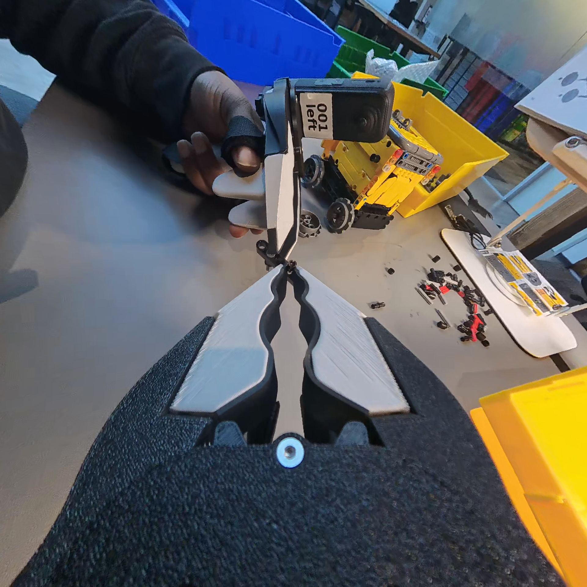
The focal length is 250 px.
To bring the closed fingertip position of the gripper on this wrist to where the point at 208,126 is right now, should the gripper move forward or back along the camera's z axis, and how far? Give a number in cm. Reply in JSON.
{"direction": "forward", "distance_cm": 7.1}

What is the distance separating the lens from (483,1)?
3632mm

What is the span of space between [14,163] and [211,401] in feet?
0.835

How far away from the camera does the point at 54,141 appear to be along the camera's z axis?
218mm

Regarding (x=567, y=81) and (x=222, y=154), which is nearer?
(x=222, y=154)

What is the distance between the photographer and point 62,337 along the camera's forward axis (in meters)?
0.143

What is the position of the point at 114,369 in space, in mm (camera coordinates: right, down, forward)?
(-105, 45, 145)

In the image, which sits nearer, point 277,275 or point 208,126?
point 277,275

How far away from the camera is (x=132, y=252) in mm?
188

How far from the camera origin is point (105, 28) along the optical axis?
0.215 metres

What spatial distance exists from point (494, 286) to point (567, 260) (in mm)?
3758

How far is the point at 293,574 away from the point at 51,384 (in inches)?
6.26

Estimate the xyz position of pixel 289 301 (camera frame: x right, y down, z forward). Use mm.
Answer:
(-3, 7, 220)

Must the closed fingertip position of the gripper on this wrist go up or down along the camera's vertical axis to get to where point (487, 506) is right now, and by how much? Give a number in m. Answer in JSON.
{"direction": "down", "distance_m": 0.055}

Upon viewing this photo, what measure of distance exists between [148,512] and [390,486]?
0.044m

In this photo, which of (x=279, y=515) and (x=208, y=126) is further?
(x=208, y=126)

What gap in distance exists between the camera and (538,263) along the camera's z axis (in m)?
2.489

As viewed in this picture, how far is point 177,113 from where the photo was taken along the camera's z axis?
0.233m

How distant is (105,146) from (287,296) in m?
0.227

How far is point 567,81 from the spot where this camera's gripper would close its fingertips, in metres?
0.426

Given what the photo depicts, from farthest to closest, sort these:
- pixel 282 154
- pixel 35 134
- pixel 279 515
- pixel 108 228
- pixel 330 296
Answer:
1. pixel 35 134
2. pixel 108 228
3. pixel 282 154
4. pixel 330 296
5. pixel 279 515

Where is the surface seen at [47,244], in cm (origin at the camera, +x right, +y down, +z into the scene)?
(-16.8, -3.4, 16.9)

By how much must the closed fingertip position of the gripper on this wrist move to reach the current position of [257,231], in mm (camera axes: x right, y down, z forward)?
(-35, -46, 88)

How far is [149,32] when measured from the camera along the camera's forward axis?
22.1cm

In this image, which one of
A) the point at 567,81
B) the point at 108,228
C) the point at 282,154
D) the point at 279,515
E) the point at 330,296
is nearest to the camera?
the point at 279,515

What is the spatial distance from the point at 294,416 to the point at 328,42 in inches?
24.12

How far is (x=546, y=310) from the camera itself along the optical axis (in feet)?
1.220
